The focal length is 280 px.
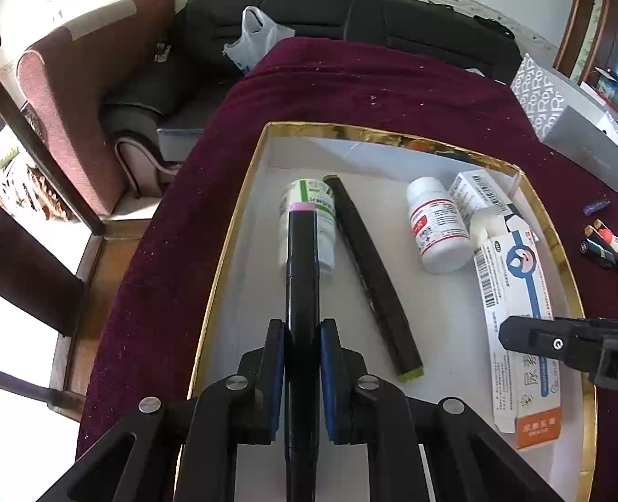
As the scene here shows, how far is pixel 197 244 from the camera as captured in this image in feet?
0.547

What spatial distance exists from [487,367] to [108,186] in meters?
1.393

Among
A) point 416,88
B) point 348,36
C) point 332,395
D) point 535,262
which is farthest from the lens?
point 348,36

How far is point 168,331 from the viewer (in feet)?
0.442

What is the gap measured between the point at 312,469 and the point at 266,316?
82 millimetres

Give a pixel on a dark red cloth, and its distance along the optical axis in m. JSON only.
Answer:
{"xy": [367, 86], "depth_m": 0.324}

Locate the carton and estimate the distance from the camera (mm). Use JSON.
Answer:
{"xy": [506, 286], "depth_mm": 135}

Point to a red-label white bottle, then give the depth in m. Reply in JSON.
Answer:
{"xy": [435, 228], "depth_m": 0.156}

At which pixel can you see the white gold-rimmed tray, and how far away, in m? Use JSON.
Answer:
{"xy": [224, 269], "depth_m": 0.123}

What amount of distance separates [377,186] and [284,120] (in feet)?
0.382

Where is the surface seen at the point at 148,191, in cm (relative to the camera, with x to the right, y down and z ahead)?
(-76.3, -28.9, 116.4)

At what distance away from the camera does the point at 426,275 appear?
170 millimetres

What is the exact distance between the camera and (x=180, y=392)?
0.117 m

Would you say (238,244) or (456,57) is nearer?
(238,244)

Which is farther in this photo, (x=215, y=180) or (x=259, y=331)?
(x=215, y=180)

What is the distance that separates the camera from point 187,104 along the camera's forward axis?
0.947 meters

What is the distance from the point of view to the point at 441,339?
0.480 feet

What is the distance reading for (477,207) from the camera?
0.575 feet

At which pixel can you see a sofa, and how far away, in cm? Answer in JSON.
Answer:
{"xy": [344, 21], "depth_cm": 95.4}

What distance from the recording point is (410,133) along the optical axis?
269 mm

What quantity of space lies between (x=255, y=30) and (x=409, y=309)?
3.766ft

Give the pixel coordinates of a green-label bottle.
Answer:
[318,205]

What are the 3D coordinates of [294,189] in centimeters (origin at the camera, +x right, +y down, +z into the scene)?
(-0.8, -3.7, 16.6)
